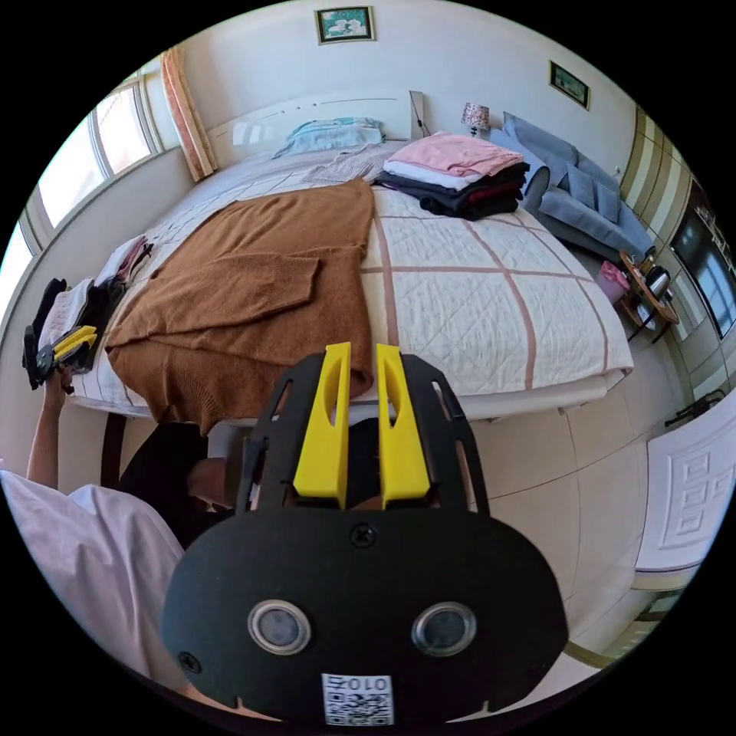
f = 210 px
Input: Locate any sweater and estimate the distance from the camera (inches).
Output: (252,298), 10 in
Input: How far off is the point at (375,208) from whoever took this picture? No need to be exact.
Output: 15 in
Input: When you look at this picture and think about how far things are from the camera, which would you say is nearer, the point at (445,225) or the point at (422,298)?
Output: The point at (422,298)
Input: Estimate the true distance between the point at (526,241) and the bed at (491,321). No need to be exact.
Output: 11 in
